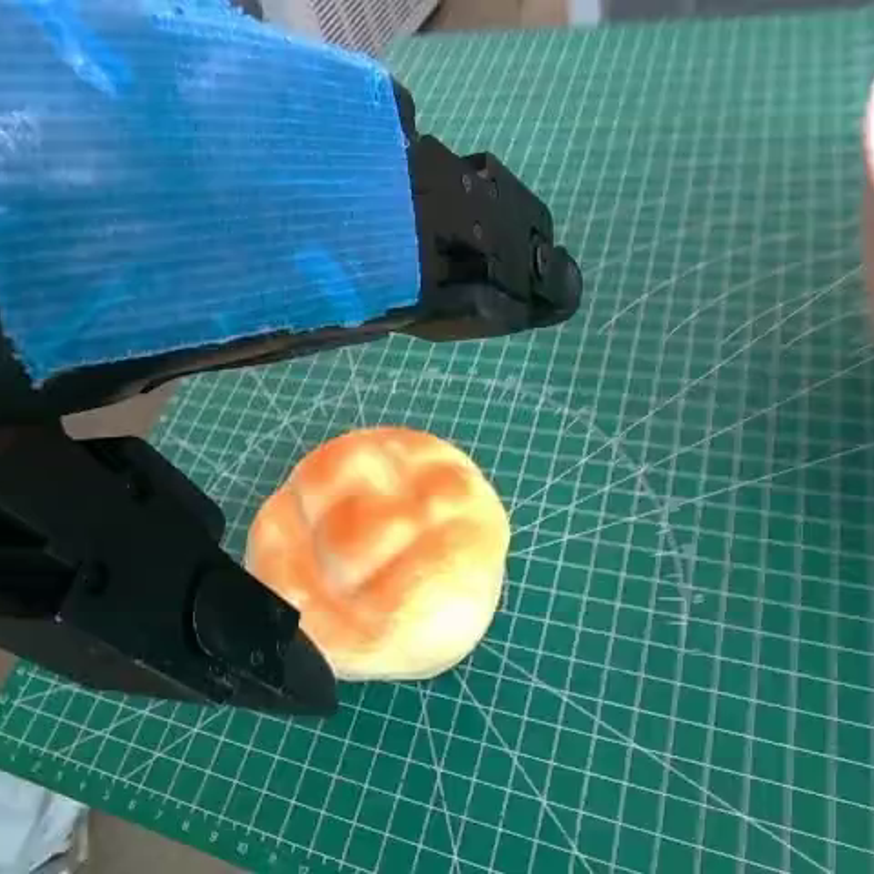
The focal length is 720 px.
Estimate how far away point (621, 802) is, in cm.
18.5
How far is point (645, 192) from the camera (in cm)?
31.3
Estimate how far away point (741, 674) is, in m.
0.196
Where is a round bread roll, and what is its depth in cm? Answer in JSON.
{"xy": [379, 552], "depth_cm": 19.0}
